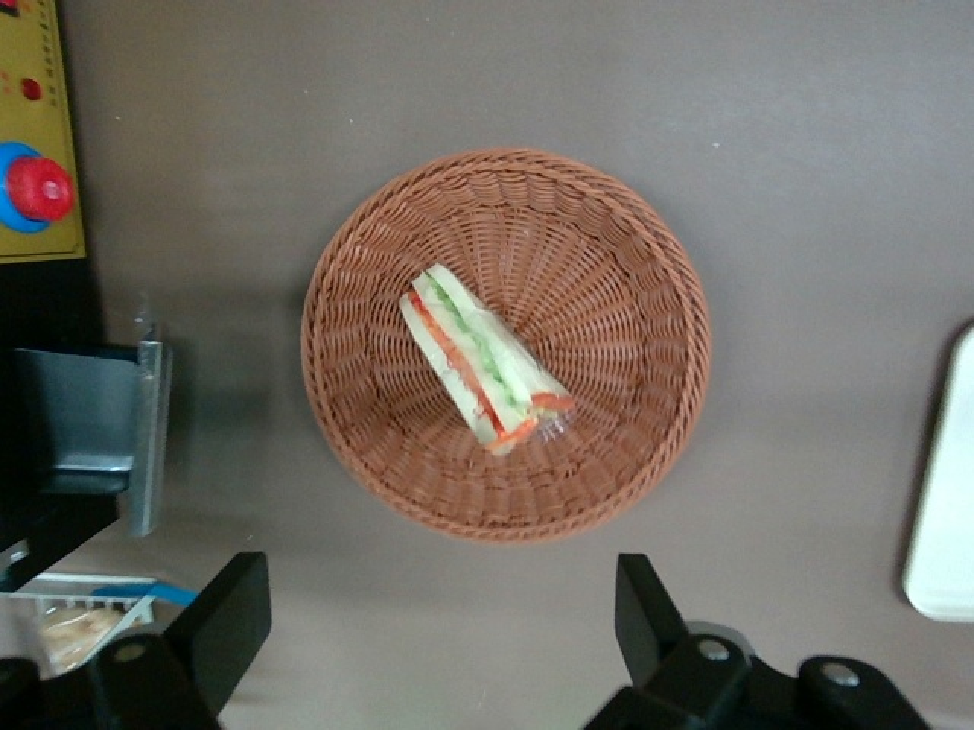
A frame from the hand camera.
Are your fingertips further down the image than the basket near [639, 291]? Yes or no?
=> Yes.
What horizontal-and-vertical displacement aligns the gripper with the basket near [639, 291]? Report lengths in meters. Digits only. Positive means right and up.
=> 0.12, 0.07
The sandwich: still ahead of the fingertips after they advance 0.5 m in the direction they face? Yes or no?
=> No.
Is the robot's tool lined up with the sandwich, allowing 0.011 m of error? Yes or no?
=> No.
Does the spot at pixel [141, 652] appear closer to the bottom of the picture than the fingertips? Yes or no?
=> Yes.
